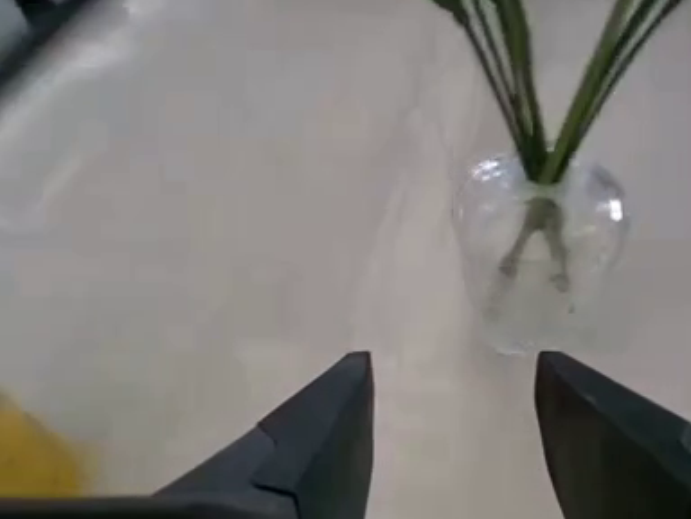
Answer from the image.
depth from camera for the spot at [296, 319]
Answer in inches.
Answer: 12.1 in
How far is the spot at [468, 424] from where the picture was taken in inches?
Answer: 10.1 in
depth check: the spot at [456, 323] beyond the spot at [335, 127]? True or false?
Answer: False
What's the camera depth reading for the spot at [672, 420] in inches?
Answer: 2.8 in
